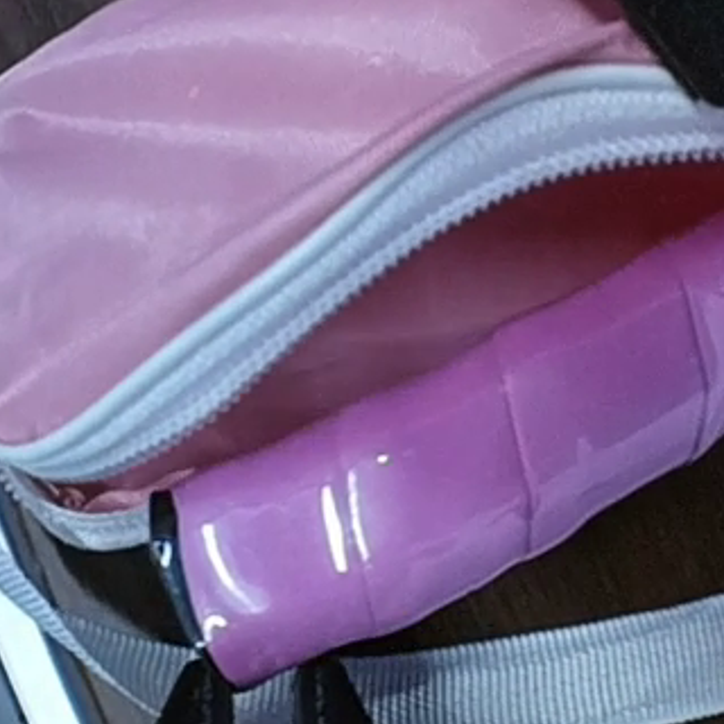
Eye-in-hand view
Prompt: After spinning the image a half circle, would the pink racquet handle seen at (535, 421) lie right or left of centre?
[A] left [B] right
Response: A

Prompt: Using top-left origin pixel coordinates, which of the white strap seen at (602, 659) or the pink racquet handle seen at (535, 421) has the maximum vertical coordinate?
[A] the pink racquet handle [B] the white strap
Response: B

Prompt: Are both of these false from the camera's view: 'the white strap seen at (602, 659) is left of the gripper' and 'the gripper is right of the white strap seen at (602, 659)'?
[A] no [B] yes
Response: B

